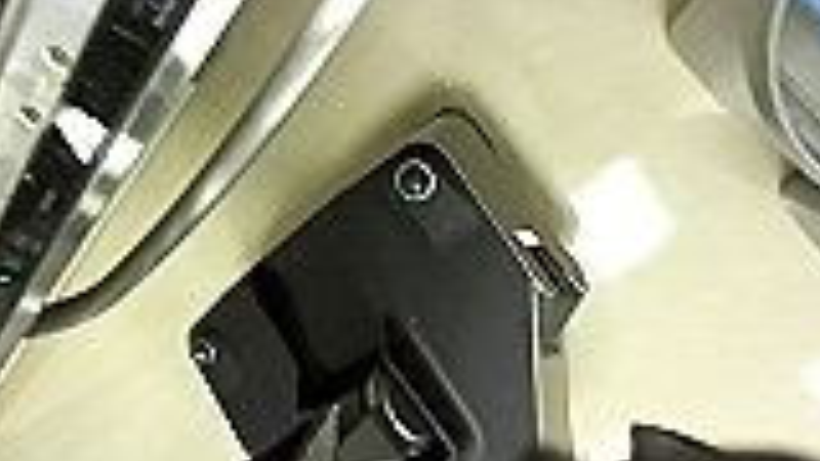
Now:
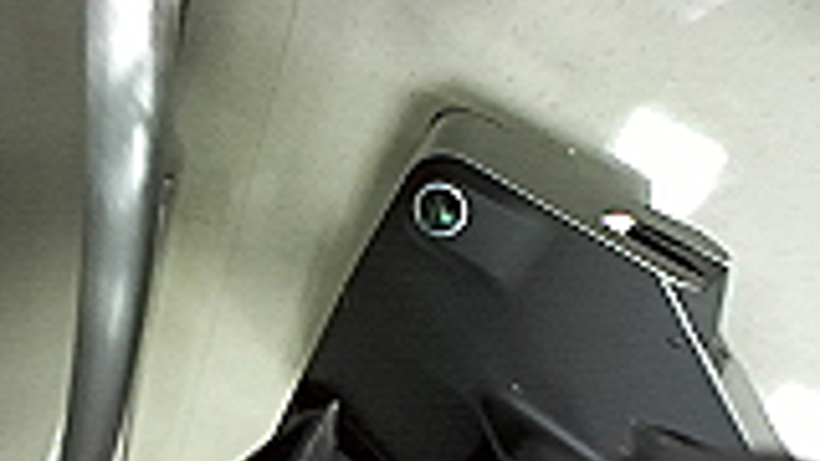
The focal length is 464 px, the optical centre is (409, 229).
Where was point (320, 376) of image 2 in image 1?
[276, 263]
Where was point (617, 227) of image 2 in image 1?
[523, 239]
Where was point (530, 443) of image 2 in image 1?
[406, 355]
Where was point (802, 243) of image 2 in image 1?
[651, 307]
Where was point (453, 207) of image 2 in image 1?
[422, 182]
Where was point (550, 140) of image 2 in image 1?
[517, 164]
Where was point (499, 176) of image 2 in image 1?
[463, 175]
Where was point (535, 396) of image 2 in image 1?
[424, 328]
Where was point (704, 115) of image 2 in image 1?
[628, 192]
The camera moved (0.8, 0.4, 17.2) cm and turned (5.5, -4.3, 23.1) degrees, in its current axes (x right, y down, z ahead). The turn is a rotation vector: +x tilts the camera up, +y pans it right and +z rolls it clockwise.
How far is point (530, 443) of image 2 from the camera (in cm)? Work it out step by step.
Same point in image 1: (406, 355)
Lens distortion: small
Without the rotation = (406, 355) rotated by (-5.5, 4.3, -23.1) degrees = (501, 388)
Parallax in y = 388 - 443 = -55 px
Pixels from centre = 388 - 229 = 159 px
Depth = (focal length · move down - pixels from centre · move ahead) / parallax = (464 · 0.4 - 159 · 17.2) / (-55) = (185.6 - 2734.8) / (-55) = -2549.2 / (-55) = 46.3 cm
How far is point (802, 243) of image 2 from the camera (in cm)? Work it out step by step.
Same point in image 1: (651, 307)
Lens distortion: small
Without the rotation = (651, 307) rotated by (-5.5, 4.3, -23.1) degrees = (721, 242)
Parallax in x = 721 - 802 = -81 px
Pixels from centre = 721 - 409 = 312 px
Depth = (focal length · move right - pixels from centre · move ahead) / parallax = (464 · 0.8 - 312 · 17.2) / (-81) = (371.2 - 5366.4) / (-81) = -4995.2 / (-81) = 61.7 cm
